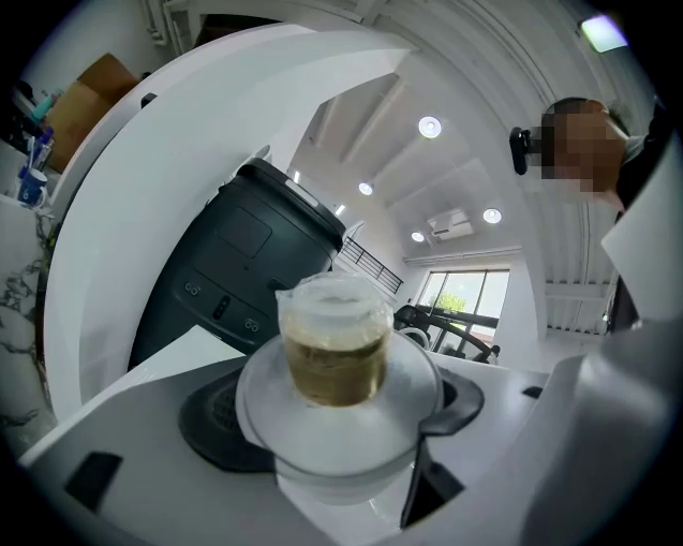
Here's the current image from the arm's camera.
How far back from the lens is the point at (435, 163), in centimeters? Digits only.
381.9
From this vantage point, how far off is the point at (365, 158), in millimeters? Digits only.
5050
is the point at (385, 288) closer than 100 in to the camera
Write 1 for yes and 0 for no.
0
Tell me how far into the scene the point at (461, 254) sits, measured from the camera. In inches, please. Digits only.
179.3
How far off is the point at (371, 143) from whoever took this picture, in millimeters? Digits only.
4463
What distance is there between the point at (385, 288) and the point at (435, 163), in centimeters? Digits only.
480.6
